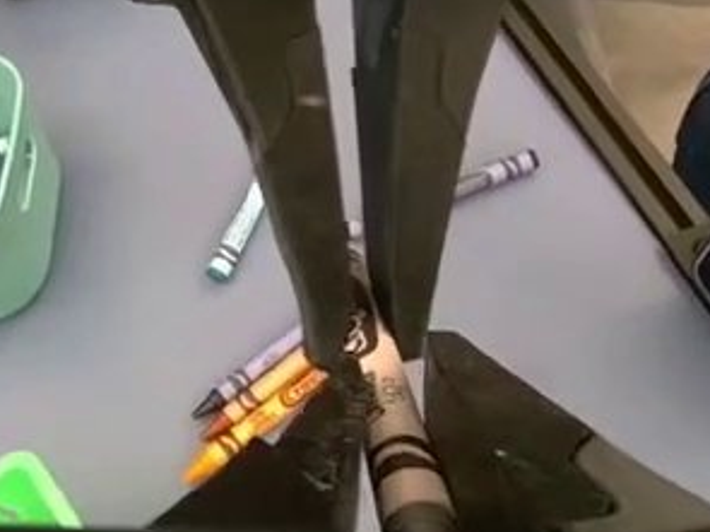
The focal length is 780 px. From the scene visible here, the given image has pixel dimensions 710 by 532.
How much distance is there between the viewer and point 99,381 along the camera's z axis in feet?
0.964

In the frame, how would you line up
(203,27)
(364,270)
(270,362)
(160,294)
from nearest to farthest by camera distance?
(203,27) < (364,270) < (270,362) < (160,294)

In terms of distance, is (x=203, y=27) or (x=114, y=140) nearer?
(x=203, y=27)

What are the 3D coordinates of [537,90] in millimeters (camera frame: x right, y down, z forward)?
(77, -75, 337)

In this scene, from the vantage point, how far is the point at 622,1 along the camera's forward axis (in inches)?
51.15

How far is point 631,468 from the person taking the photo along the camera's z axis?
70 mm

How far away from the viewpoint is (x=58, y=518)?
0.213 m

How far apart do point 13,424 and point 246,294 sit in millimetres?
102

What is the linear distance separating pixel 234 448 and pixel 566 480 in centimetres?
21.5

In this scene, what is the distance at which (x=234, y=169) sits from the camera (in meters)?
0.334

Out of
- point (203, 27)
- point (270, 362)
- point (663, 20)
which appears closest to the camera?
point (203, 27)

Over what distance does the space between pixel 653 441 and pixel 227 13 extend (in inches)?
8.41

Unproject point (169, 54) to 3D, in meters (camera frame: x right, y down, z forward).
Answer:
(-0.091, -0.104, 0.372)

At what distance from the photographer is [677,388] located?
0.270 metres

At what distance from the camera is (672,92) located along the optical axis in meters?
1.206

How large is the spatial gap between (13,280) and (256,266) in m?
0.094

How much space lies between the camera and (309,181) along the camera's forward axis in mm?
116

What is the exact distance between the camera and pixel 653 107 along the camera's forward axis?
119.6 cm

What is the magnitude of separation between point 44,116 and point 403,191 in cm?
29.7

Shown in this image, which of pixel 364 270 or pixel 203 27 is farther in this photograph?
pixel 364 270

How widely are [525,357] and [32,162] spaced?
20.2cm

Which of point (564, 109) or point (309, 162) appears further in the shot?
point (564, 109)

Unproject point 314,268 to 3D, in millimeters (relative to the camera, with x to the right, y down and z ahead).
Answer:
(-7, 0, 120)
